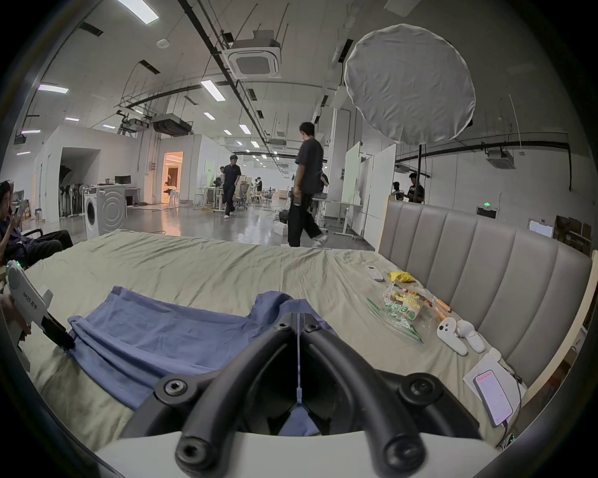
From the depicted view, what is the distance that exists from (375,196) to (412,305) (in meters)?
2.97

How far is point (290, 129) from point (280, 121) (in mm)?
608

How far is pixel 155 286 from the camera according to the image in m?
0.44

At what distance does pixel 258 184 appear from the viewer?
6621 millimetres

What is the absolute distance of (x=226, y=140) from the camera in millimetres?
6719

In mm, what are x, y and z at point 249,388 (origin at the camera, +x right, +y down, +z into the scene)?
(-18, 54, 47)

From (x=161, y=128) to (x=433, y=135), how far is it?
8002 millimetres

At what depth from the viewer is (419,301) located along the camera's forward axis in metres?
0.43

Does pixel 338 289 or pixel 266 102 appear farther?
pixel 266 102

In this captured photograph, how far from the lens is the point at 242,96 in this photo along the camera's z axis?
14.497 ft

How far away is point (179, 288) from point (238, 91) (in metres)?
5.67

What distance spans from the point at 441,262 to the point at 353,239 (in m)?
3.16

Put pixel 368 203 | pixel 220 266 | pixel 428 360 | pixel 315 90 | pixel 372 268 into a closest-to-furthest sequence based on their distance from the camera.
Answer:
pixel 428 360 < pixel 220 266 < pixel 372 268 < pixel 368 203 < pixel 315 90

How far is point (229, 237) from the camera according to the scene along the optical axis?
2902 mm

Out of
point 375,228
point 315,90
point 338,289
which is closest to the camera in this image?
point 338,289

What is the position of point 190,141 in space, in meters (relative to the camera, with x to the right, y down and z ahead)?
(-4.447, -4.006, 5.629)

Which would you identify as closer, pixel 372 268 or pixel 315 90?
pixel 372 268

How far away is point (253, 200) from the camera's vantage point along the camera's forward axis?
6.81 metres

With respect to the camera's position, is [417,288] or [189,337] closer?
[189,337]

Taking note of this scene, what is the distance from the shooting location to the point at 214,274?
1.955 ft

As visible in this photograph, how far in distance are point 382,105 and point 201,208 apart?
6160mm

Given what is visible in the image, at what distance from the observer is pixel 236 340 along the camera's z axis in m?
0.33

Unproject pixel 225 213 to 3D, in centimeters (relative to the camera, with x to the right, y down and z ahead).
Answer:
(-209.1, -75.1, 474.7)
